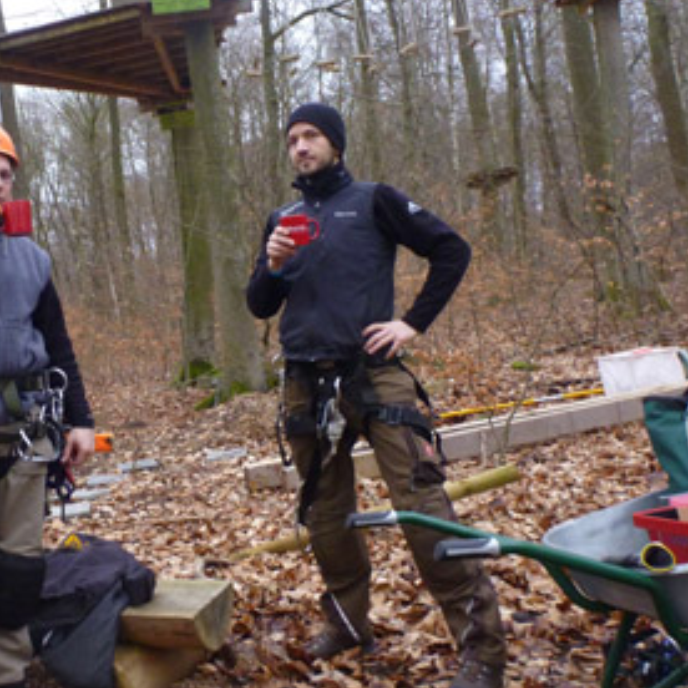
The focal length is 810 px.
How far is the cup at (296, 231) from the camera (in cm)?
230.0
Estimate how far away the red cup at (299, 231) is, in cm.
230.0
